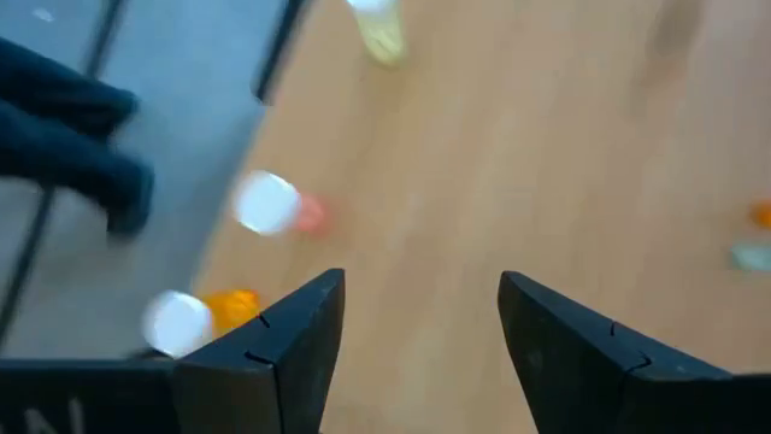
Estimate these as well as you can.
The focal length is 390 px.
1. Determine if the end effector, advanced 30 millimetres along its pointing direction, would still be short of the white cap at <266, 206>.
yes
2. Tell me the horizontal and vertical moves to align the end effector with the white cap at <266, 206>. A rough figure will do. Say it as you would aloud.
left sixty-four millimetres, then up two millimetres
